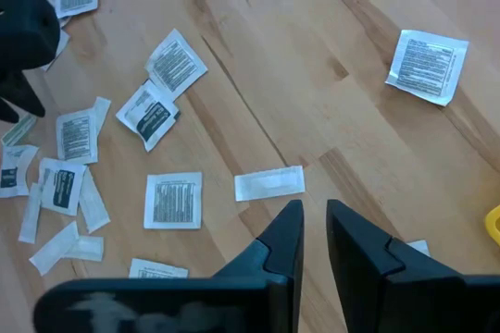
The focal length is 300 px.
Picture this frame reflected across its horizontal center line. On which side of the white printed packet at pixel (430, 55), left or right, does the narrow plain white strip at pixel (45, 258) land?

left

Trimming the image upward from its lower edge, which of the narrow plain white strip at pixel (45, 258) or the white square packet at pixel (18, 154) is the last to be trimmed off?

the white square packet

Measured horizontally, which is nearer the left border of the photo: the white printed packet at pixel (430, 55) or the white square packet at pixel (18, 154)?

the white square packet

